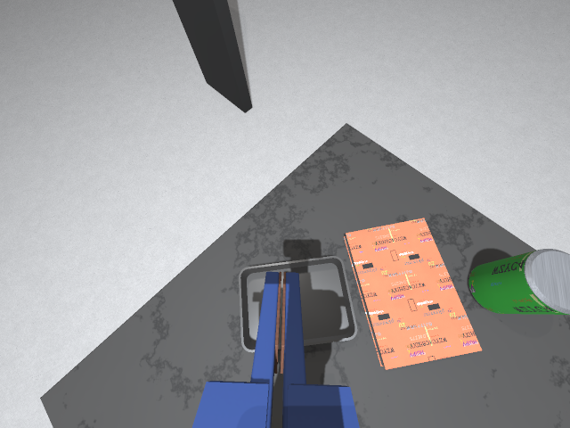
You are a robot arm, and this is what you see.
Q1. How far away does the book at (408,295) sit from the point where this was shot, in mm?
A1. 357 mm

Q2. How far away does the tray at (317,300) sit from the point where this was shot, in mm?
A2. 379 mm

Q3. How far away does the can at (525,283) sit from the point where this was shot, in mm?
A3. 280 mm

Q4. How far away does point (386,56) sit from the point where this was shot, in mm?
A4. 1700 mm

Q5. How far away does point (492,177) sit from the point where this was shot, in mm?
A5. 1297 mm

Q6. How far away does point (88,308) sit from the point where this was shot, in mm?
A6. 1166 mm

